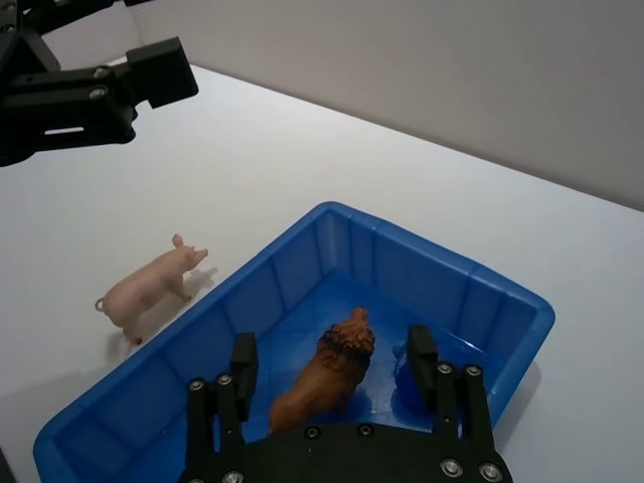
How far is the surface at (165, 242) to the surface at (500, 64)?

I'd say 38.7 centimetres.

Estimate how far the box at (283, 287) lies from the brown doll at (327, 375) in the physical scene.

I get 9.3 centimetres.

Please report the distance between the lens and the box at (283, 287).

It's about 30.6 centimetres away.

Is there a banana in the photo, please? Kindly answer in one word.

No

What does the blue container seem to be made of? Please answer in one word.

Plastic

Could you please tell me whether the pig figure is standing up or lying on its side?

Standing up

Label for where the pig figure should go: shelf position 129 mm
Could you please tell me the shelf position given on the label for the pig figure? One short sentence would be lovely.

The label gives shelf position 129 mm.

